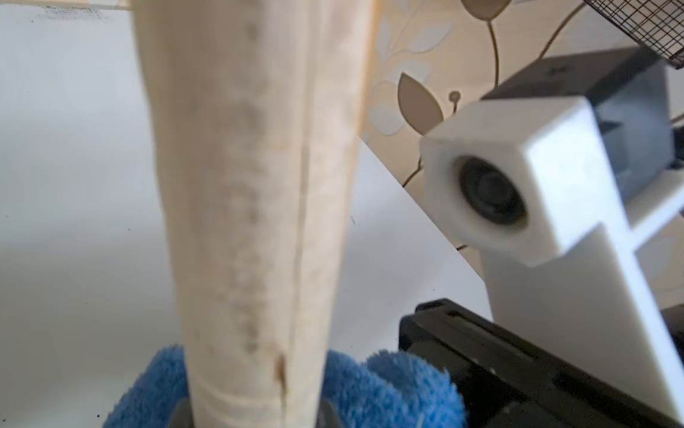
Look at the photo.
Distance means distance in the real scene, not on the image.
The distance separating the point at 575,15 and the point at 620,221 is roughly 56.2 centimetres.
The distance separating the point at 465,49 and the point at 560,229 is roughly 59.4 centimetres.
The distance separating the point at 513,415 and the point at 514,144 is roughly 7.3 centimetres.
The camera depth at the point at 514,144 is 10.7 centimetres.
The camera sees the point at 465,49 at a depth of 64.4 centimetres.
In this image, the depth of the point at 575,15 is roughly 57.9 centimetres.
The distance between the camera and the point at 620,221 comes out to 12.1 centimetres.
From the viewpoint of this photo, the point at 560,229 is 11.3 centimetres away.
